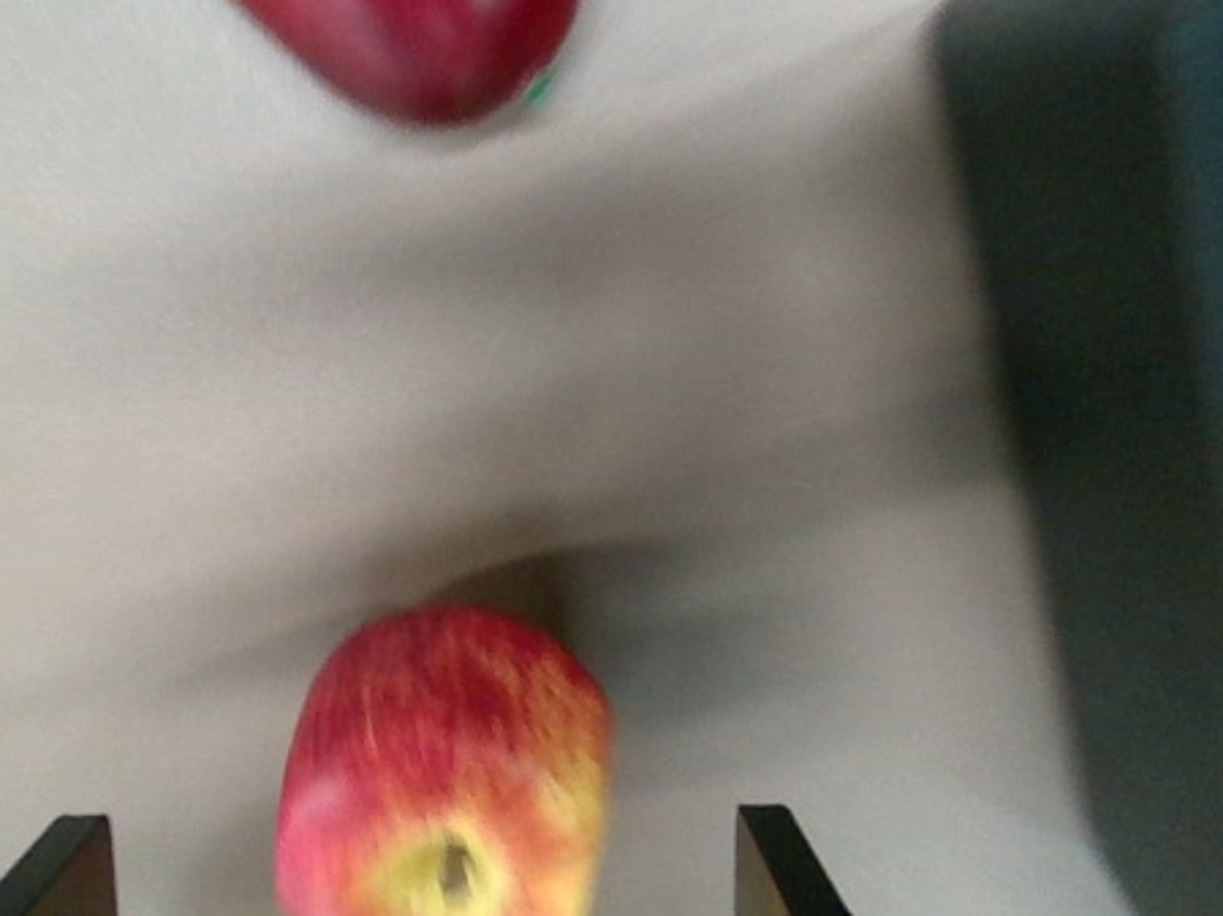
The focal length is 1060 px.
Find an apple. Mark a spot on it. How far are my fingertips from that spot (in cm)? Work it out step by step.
Where the fingertips would meet: at (431, 834), depth ≈ 16.4 cm
Apple: at (449, 748), depth ≈ 19.0 cm
Forward = object depth - fingertip depth = 19.0 - 16.4 = 2.6 cm
Right of the fingertips ≈ 0.2 cm
Down from the fingertips ≈ -0.6 cm
Distance = √(forward² + right² + down²) = √(2.6² + 0.2² + (-0.6)²) = 2.7 cm
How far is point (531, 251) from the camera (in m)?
0.212
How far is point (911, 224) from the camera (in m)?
0.211
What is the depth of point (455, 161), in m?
0.206
